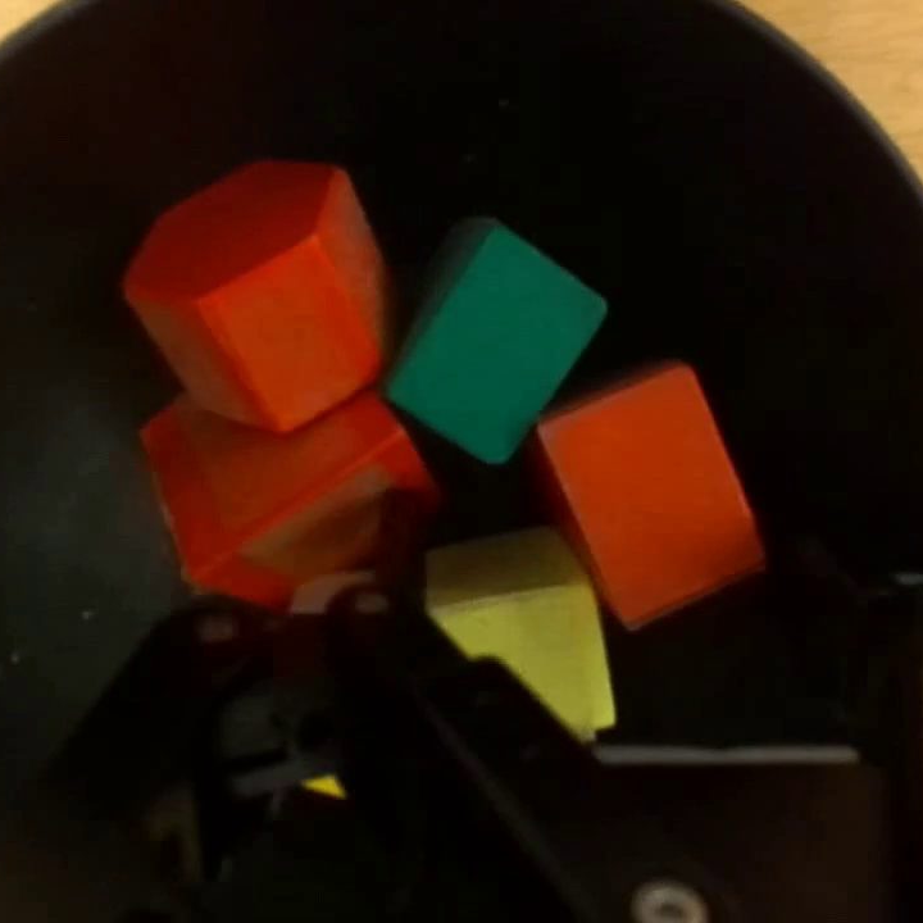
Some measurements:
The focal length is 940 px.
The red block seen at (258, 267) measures 0.039m across.
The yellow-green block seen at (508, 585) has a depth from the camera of 0.156m.
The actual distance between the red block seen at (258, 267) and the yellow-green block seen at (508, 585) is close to 0.065m.
